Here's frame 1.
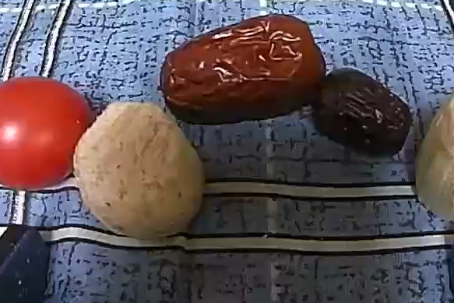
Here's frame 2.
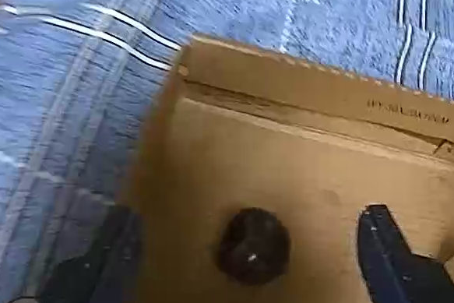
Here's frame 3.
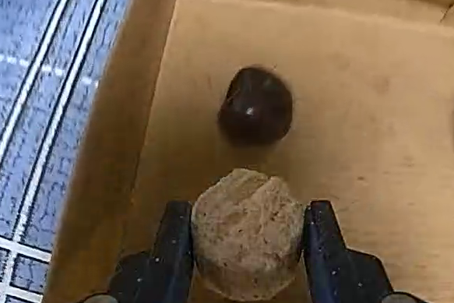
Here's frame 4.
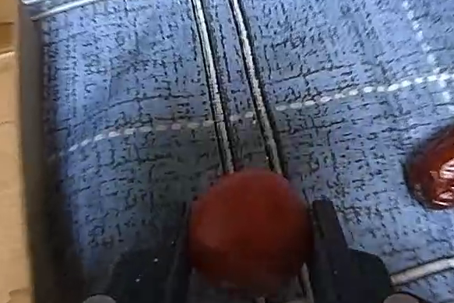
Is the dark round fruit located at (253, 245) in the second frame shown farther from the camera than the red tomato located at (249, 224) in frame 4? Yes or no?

yes

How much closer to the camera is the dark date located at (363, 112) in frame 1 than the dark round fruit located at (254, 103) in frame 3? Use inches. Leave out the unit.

1.5

